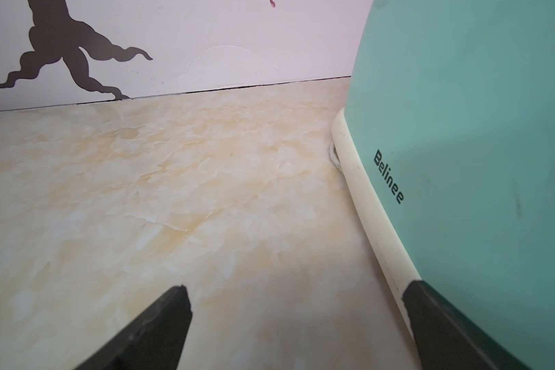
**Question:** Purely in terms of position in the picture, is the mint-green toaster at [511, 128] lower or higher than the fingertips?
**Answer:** Higher.

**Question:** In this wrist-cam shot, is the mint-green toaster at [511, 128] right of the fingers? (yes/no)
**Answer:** Yes.

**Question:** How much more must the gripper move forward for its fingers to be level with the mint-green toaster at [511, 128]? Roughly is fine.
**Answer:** 1 in.

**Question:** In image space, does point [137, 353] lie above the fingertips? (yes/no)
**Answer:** No.

